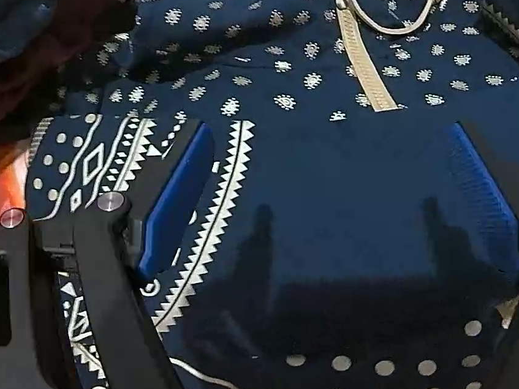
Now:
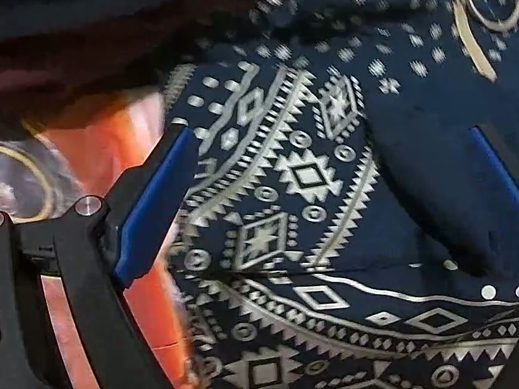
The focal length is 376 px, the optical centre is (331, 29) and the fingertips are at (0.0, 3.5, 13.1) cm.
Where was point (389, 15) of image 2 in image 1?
[252, 36]
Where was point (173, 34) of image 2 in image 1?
[32, 87]
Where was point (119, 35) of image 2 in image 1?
out of view
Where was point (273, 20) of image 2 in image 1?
[119, 61]
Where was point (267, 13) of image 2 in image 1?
[114, 53]
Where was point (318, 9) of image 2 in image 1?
[159, 45]
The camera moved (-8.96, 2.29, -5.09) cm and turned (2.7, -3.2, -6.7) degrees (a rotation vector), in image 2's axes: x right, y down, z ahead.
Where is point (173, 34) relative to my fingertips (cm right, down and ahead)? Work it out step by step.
In image 1: (32, 87)
Lens distortion: too large to triangulate
Estimated depth ≈ 25.8 cm
Right of the camera ≈ -11.5 cm
Down from the camera ≈ 0.4 cm
Offset = (right, down, depth) − fingertips = (-11.5, 0.4, 25.8) − (0.0, 3.5, 13.1) = (-11.5, -3.1, 12.7) cm
If I closed now, would that point be between the fingertips? no
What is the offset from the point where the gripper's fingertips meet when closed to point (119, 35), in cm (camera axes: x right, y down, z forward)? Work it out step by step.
In image 1: out of view, so can't triangulate
Estimated depth ≈ 23.0 cm
Right of the camera ≈ -14.6 cm
Down from the camera ≈ 0.4 cm
Offset = (right, down, depth) − fingertips = (-14.6, 0.4, 23.0) − (0.0, 3.5, 13.1) = (-14.6, -3.1, 9.9) cm
If I closed now, would that point be between the fingertips? no
